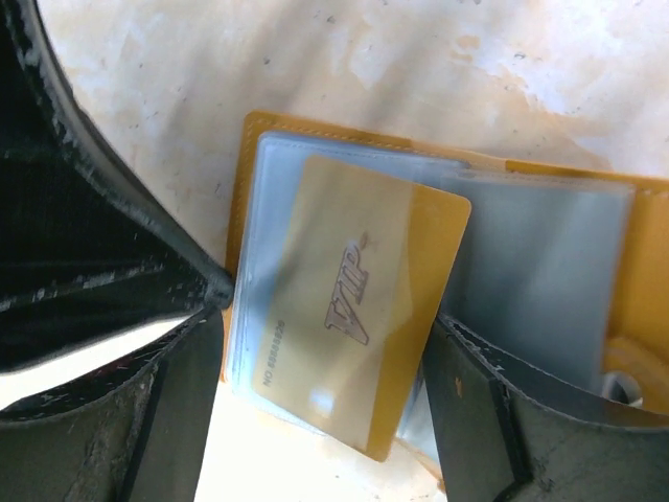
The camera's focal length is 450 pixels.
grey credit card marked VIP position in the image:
not visible
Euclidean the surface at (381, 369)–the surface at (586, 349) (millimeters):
54
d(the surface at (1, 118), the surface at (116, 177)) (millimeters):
31
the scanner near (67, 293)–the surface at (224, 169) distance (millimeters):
not visible
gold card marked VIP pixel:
(359, 314)
